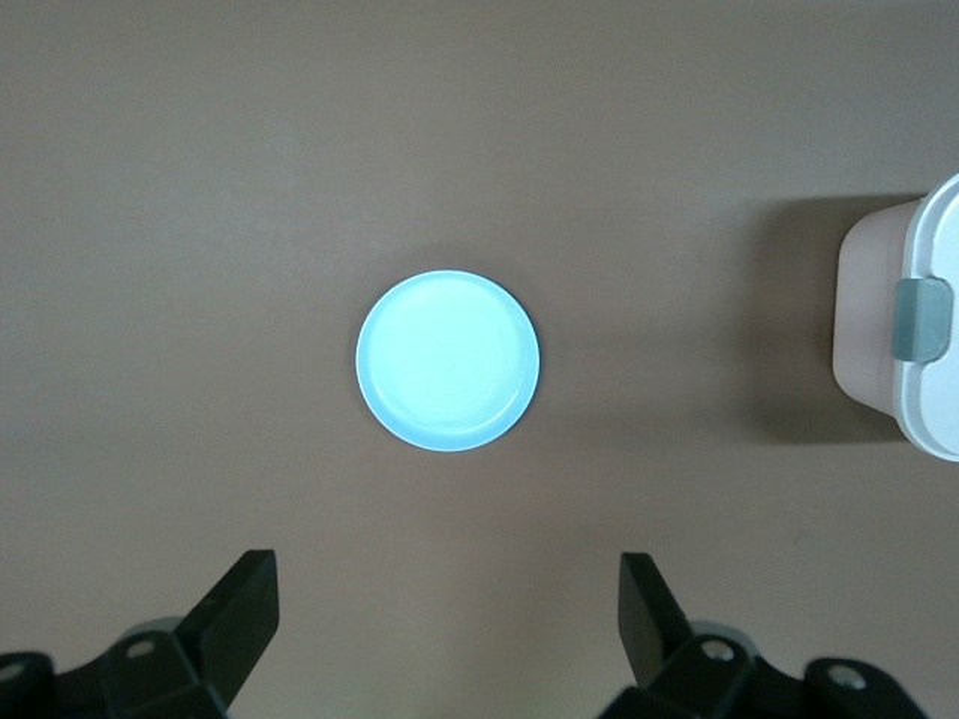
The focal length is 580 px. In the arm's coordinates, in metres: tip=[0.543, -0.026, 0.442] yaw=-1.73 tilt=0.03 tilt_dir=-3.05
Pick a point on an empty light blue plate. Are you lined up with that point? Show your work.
Empty light blue plate: at (448, 361)
Where the gripper would land: (471, 374)
Offset right in the image ≈ -0.023 m
Offset up in the image ≈ 0.013 m
Image right, in the arm's axes = (cos(yaw), sin(yaw)) = (cos(-1.73), sin(-1.73)) = (-0.159, -0.987)
Image up, in the arm's axes = (-sin(yaw), cos(yaw)) = (0.987, -0.159)
Move = offset right · image right + offset up · image up = -0.023 · (-0.159, -0.987) + 0.013 · (0.987, -0.159) = (0.016, 0.021) m
Target = tip + move = (0.543, -0.026) + (0.016, 0.021) = (0.559, -0.005) m
Distance to move = √(0.016² + 0.021²) = 0.026 m
Lined up (within 0.02 m)? 0.026 ≥ 0.02, so no
